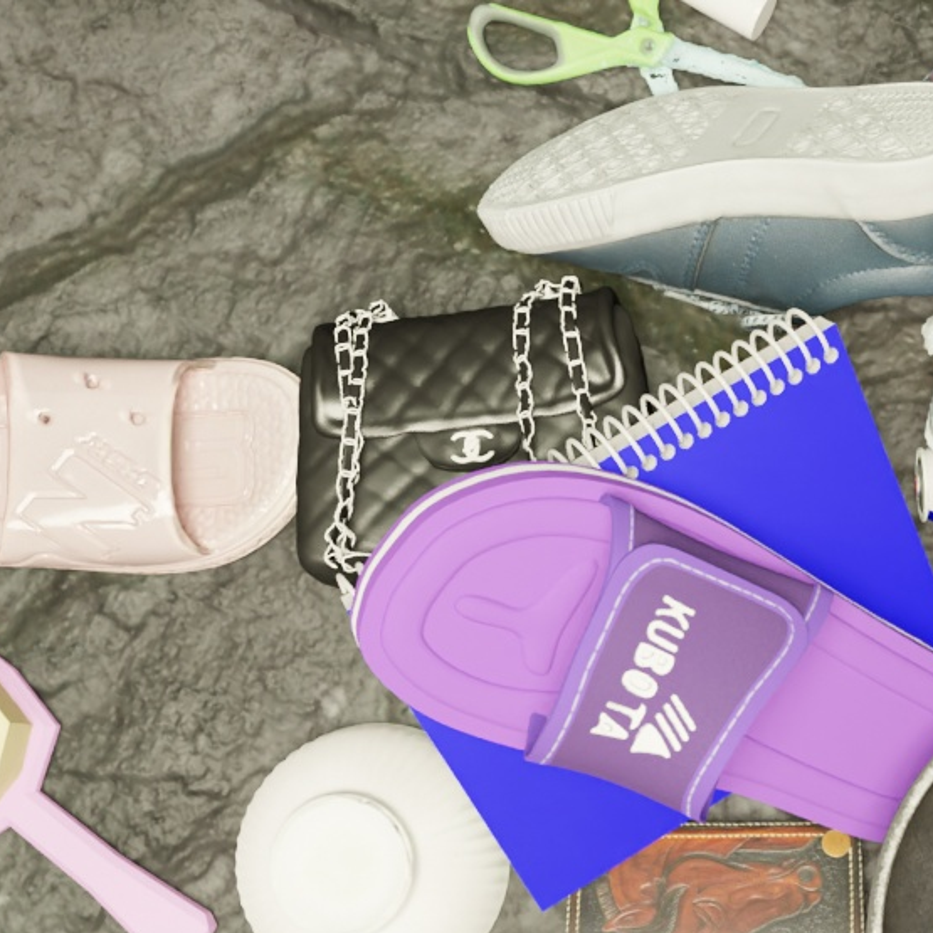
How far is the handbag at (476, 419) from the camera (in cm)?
63.4
